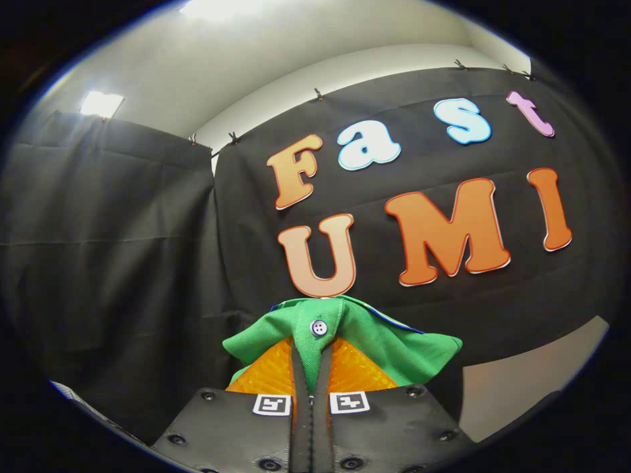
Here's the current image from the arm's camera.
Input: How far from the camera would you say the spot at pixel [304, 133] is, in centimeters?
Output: 111.2 cm
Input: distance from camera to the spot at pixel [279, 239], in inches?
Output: 42.1 in
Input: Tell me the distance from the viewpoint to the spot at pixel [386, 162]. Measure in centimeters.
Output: 82.0 cm
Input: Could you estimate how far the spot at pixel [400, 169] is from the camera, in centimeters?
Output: 78.5 cm
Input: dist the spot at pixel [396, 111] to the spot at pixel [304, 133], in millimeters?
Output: 525 mm
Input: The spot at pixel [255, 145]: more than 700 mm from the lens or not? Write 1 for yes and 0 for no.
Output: 1
